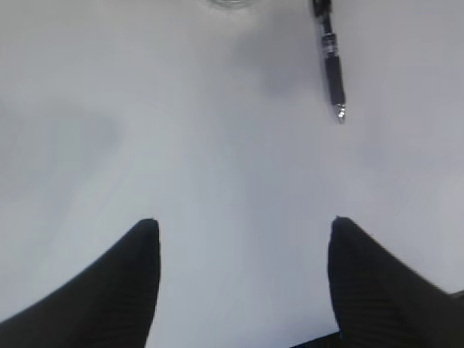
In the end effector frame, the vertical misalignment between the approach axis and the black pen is 5.9 cm up.
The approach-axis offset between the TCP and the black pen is 23.3 cm.
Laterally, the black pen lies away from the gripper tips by 6.4 cm to the right.
